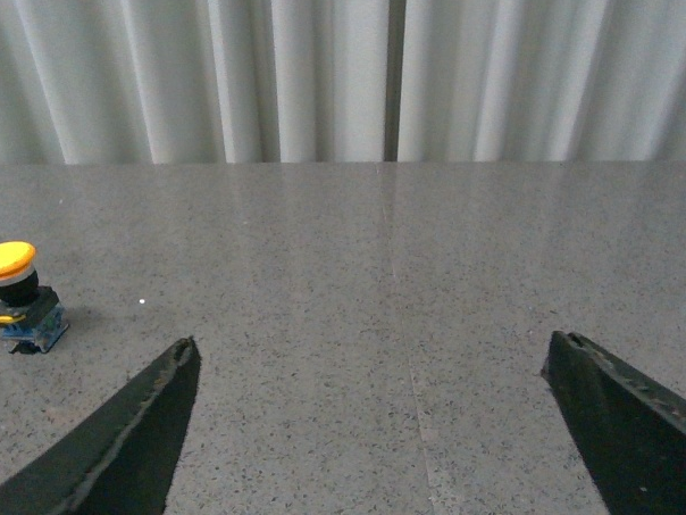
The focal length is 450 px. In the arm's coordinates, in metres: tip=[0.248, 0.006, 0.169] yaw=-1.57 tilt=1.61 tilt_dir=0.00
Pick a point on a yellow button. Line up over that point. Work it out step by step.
Yellow button: pixel (15, 292)
Where the gripper would land: below the picture
Gap right in the picture ≈ -0.222 m
Gap up in the picture ≈ 0.179 m
Picture right, in the arm's axes = (cos(yaw), sin(yaw)) = (cos(-1.57), sin(-1.57)) = (0.001, -1.000)
Picture up, in the arm's axes = (-sin(yaw), cos(yaw)) = (1.000, 0.001)
Move = gap right × picture right + gap up × picture up = -0.222 × (0.001, -1.000) + 0.179 × (1.000, 0.001) = (0.179, 0.222) m
Target = tip + move = (0.248, 0.006) + (0.179, 0.222) = (0.427, 0.228) m
Length of the move = √(0.179² + 0.222²) = 0.285 m
Lined up to begin with (within 0.02 m)? 0.285 ≥ 0.02, so no
